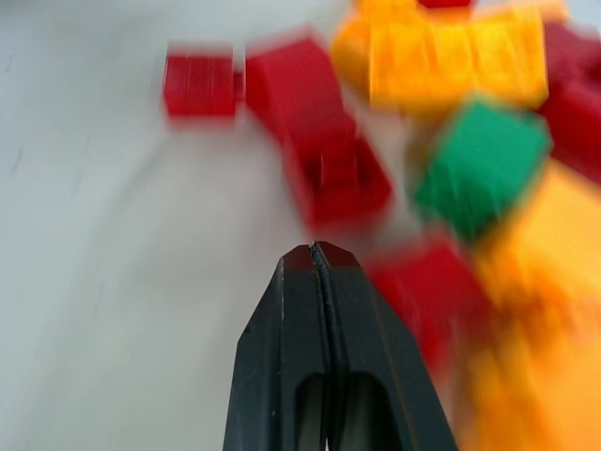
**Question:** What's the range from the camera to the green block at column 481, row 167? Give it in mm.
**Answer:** 109

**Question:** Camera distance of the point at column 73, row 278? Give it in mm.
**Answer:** 123

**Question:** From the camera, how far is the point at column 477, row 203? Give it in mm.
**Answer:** 112

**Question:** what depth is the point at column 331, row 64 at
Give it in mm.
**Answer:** 140

